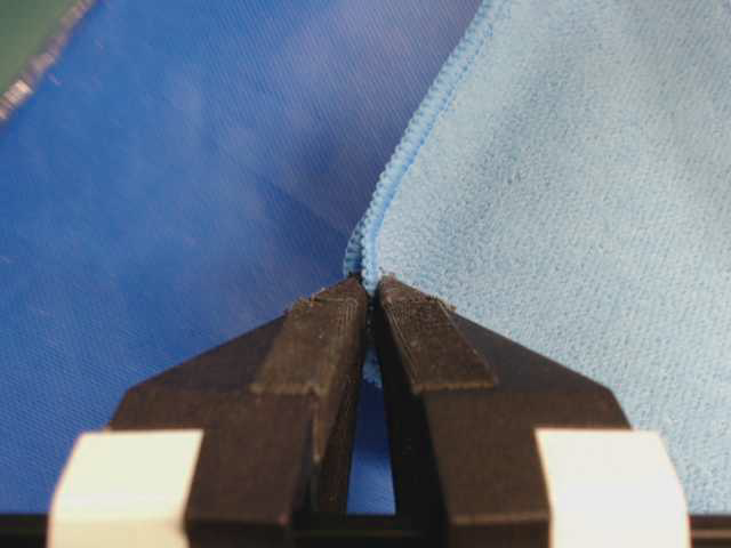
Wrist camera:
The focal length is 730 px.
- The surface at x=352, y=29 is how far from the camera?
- roughly 8.6 inches
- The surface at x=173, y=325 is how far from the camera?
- roughly 7.3 inches
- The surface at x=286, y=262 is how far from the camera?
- roughly 7.5 inches
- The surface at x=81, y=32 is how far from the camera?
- roughly 8.6 inches
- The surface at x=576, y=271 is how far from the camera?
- roughly 7.1 inches
